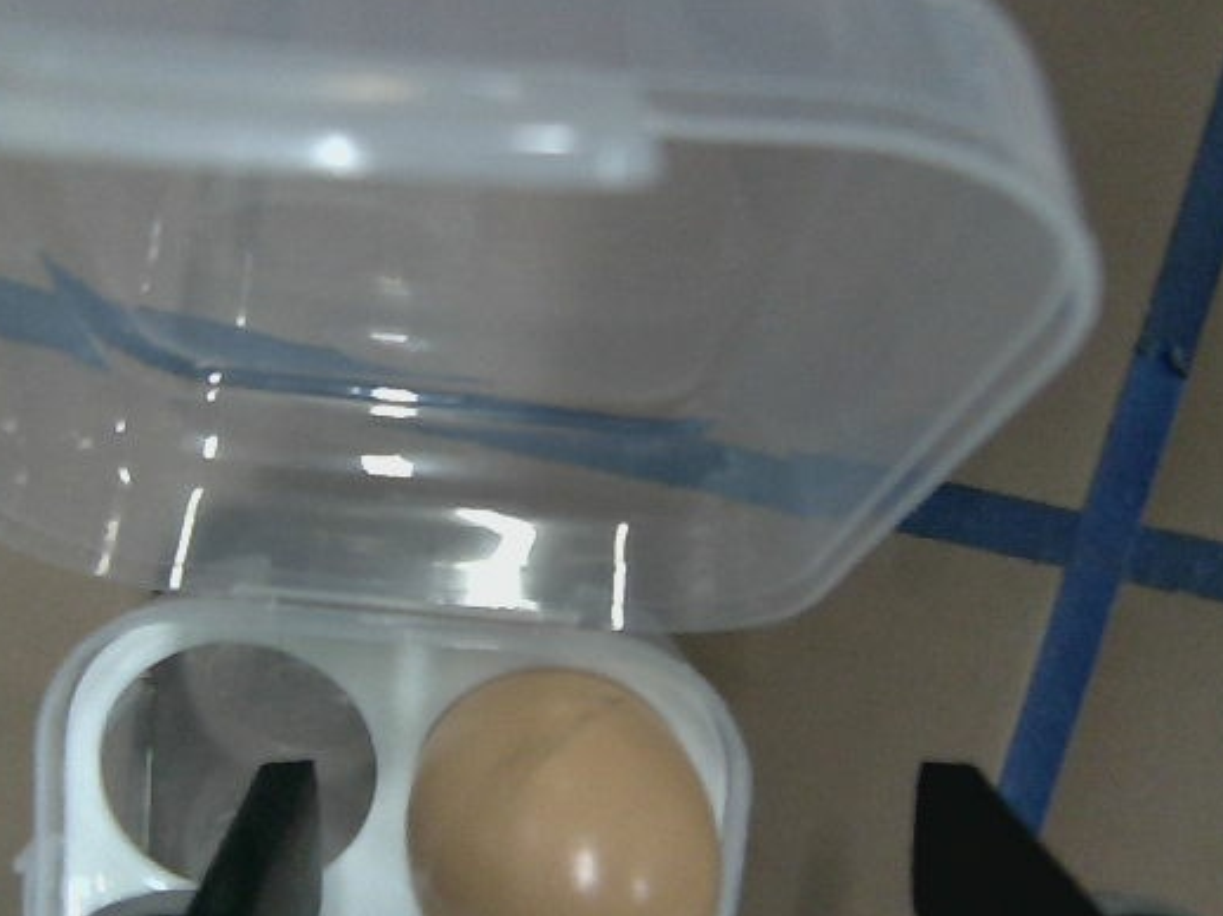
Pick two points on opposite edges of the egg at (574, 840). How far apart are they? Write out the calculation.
Real size ≈ 4.0 cm
Opposite edges: (407, 840), (718, 840)
Apparent size = 718 - 407 = 311 px
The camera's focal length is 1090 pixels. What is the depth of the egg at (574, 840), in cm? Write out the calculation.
Distance from the camera = focal length * real size / apparent size = 1090 * 4.0 / 311 = 14.0 cm
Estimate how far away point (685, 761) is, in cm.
14.3
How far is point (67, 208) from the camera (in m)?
0.17
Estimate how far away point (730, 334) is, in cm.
17.4
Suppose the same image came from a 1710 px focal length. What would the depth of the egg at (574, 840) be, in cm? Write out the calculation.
Distance from the camera = focal length * real size / apparent size = 1710 * 4.0 / 311 = 22.0 cm
